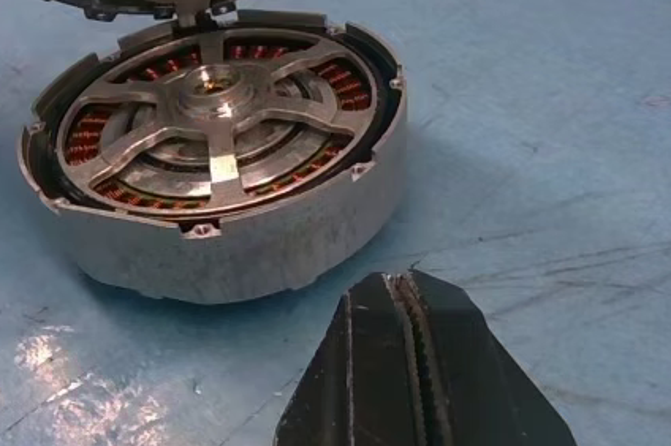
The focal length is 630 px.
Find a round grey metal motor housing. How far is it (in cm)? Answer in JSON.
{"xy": [216, 163], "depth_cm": 14.4}
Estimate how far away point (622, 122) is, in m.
0.20
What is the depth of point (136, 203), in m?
0.14
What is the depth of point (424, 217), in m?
0.17
